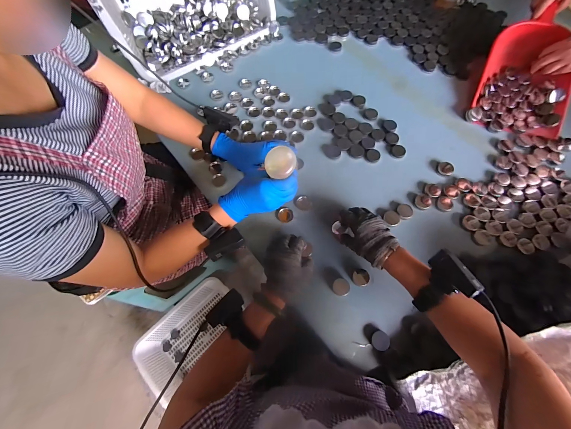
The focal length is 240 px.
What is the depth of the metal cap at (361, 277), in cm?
49.8
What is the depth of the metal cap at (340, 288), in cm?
49.6
